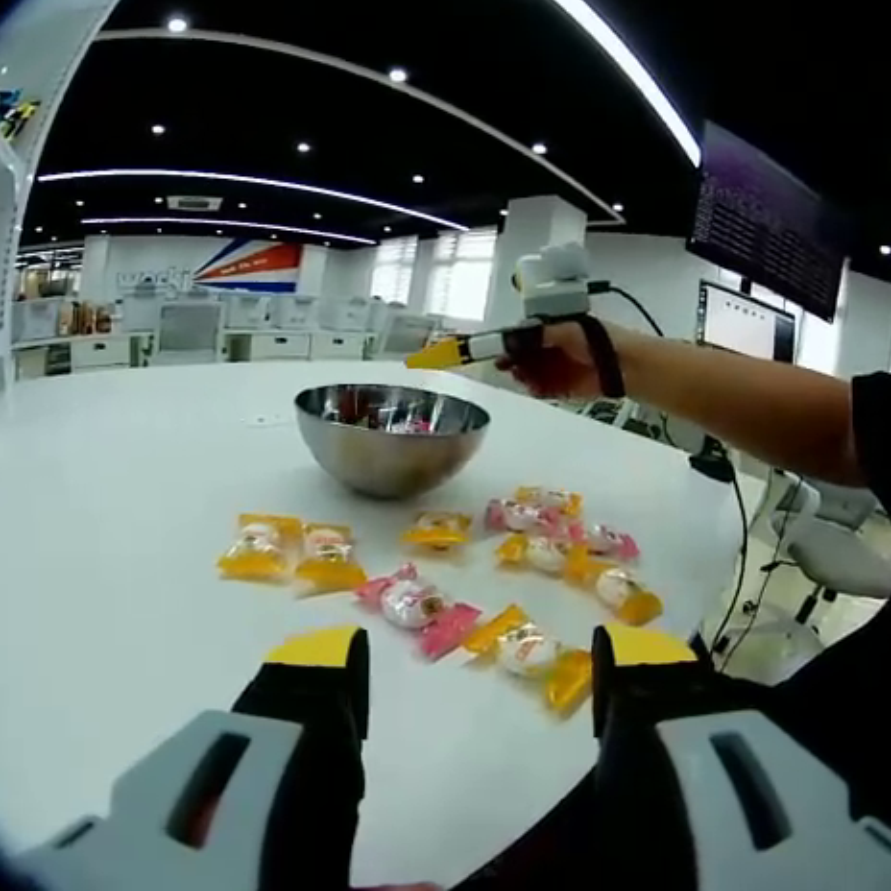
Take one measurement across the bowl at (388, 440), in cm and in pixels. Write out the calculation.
Actual size ~ 15.7 cm
Edge pixels: (306, 441), (481, 441)
Apparent size = 481 - 306 = 175 px
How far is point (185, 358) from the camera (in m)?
1.821
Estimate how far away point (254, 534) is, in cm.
25.8
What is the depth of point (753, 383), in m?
0.296
